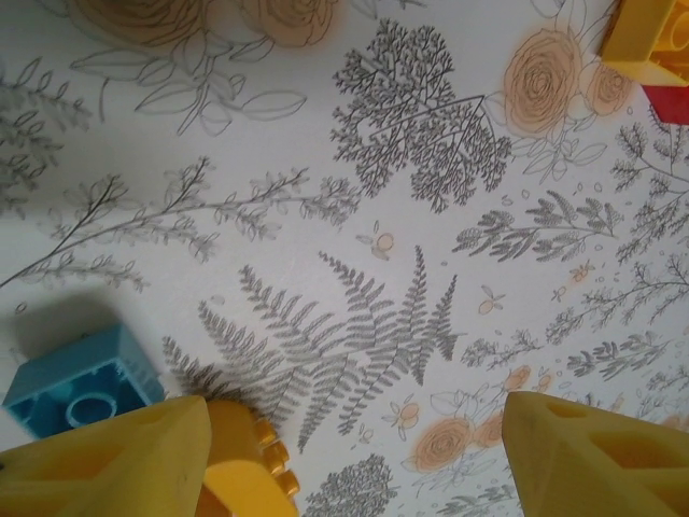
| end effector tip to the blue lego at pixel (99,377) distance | 8 cm. |
